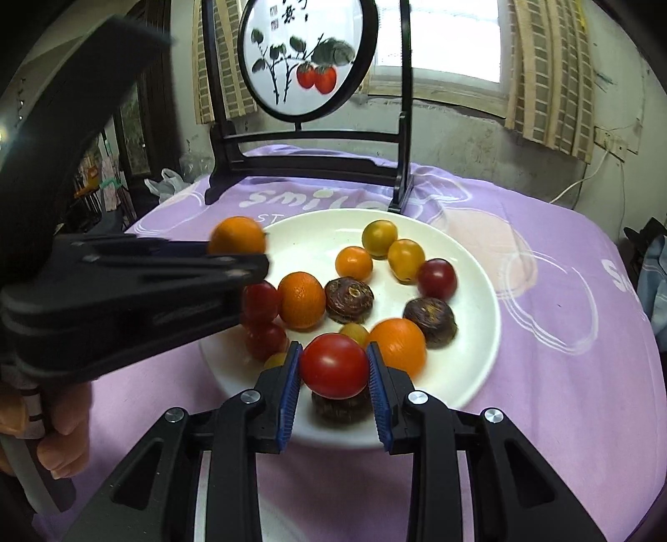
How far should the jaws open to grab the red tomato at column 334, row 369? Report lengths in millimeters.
31 millimeters
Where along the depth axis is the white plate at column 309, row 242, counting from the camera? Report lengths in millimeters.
292 millimeters
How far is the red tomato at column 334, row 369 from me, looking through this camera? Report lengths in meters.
0.103 meters
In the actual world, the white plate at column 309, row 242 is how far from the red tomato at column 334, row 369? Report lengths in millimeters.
209 millimeters
